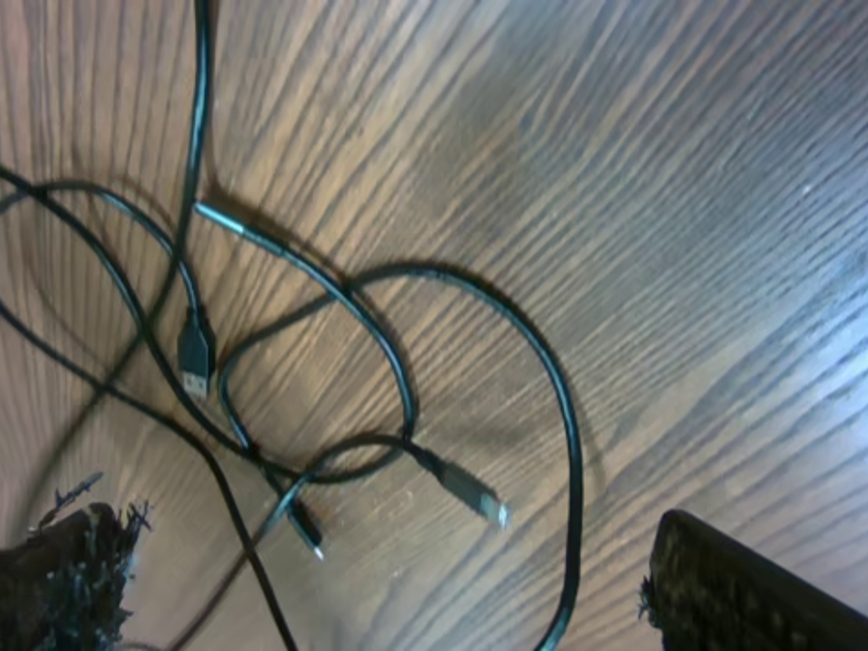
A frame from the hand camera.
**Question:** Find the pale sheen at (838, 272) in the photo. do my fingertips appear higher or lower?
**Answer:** lower

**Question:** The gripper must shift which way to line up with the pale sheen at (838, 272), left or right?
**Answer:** right

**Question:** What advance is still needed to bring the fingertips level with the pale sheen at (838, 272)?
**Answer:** 7.6 cm

